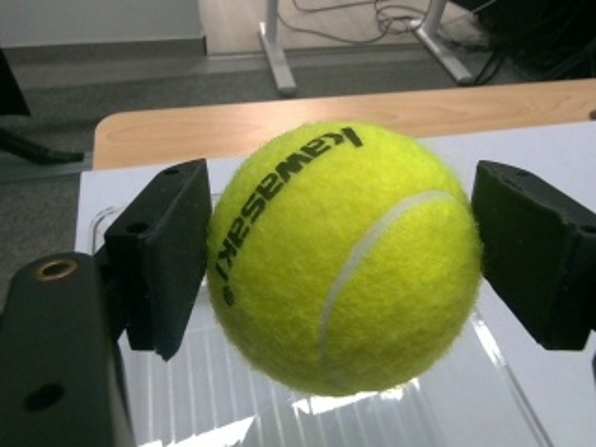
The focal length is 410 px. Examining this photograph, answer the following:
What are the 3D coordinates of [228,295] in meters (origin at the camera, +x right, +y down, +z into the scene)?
(-0.013, 0.013, 0.076)

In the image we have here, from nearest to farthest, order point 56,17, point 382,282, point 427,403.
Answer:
1. point 382,282
2. point 427,403
3. point 56,17

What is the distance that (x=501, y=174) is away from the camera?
0.09 meters

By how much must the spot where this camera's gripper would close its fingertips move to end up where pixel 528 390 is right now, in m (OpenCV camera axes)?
(0.123, 0.100, 0.118)

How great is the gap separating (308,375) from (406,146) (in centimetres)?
4.8

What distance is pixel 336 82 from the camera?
5.468ft

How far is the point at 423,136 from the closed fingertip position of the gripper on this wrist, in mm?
333

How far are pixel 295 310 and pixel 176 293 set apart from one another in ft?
0.09

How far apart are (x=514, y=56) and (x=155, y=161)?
2.03 metres

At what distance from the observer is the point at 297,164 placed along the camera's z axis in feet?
0.24

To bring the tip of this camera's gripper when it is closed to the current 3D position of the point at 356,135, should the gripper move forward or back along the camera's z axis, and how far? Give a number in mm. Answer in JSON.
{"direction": "back", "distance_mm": 30}

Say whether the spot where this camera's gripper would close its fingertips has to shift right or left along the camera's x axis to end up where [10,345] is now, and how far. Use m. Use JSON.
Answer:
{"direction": "left", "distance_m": 0.049}

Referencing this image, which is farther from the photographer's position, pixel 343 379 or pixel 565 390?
pixel 565 390

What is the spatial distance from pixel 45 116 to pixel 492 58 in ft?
6.22

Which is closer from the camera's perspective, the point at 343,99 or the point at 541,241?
the point at 541,241

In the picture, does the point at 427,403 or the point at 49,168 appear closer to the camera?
the point at 427,403

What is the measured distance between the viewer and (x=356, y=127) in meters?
0.08

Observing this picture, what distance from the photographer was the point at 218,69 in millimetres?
1639

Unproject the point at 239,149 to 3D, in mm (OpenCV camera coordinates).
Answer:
(-53, -67, 371)

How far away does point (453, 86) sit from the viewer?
1737 mm

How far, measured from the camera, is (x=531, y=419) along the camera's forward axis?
0.698 feet

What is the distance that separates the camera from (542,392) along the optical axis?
0.23 meters

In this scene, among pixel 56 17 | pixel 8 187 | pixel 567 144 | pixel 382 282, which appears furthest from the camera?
pixel 56 17

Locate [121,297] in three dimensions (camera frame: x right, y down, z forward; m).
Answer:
(-0.032, 0.014, 0.076)

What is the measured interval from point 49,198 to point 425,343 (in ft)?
4.26

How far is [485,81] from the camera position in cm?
176.4

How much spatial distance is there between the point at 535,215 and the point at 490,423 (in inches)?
7.06
